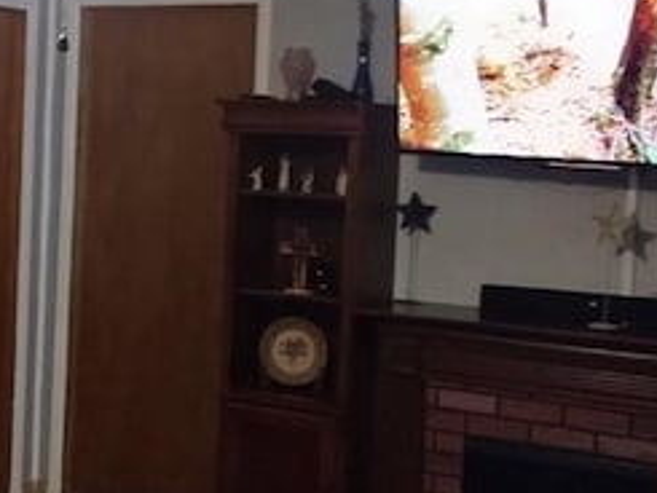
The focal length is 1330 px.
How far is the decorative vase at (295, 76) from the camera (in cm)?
462.1
